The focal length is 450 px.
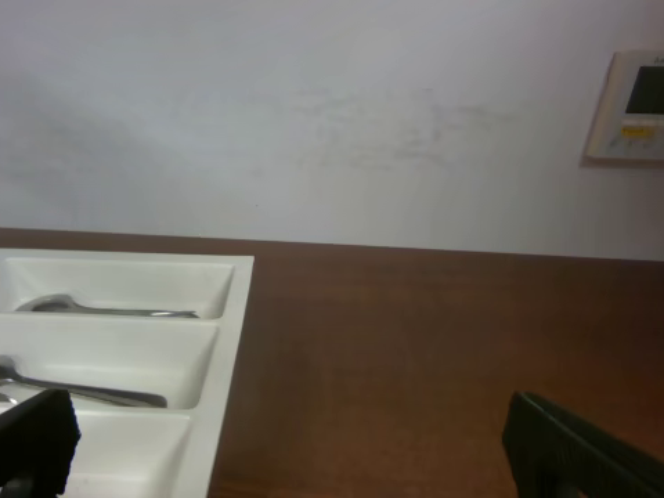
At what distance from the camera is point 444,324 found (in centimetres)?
48.0

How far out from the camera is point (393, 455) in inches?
12.61

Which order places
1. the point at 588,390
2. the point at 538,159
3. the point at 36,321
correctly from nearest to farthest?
the point at 36,321
the point at 588,390
the point at 538,159

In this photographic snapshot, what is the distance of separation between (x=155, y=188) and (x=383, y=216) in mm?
317

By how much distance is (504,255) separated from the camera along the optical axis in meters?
0.657

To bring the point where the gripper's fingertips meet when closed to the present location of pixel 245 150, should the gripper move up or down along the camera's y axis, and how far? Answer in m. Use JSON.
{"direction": "up", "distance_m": 0.164}

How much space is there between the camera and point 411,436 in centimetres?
33.8

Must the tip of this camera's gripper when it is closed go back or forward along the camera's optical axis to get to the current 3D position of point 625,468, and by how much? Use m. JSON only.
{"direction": "back", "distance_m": 0.028}

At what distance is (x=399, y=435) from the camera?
1.109 ft

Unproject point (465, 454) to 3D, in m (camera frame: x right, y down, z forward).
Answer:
(0.094, 0.146, 0.329)

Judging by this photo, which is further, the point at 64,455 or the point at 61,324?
the point at 61,324

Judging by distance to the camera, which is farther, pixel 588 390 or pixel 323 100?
pixel 323 100

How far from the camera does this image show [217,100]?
0.552m

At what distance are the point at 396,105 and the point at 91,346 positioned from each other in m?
0.432

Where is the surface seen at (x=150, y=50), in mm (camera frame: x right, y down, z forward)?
(-222, -243, 524)

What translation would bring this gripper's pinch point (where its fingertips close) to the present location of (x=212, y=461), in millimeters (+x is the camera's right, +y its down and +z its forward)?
(-58, 86, 153)

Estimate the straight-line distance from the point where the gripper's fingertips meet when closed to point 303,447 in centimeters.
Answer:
24.7

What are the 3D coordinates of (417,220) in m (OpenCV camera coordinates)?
(0.114, -0.039, 0.630)

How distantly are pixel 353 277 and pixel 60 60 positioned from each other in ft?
1.495

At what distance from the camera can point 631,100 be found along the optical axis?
558 millimetres

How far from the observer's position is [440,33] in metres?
0.529

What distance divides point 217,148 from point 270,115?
0.271 ft

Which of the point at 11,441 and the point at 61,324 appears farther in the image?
the point at 61,324

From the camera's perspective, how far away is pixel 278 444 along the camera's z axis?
1.042ft

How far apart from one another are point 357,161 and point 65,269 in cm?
37.0

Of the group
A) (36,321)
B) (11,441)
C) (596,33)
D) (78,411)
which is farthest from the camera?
(596,33)

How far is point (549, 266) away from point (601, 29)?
0.946 feet
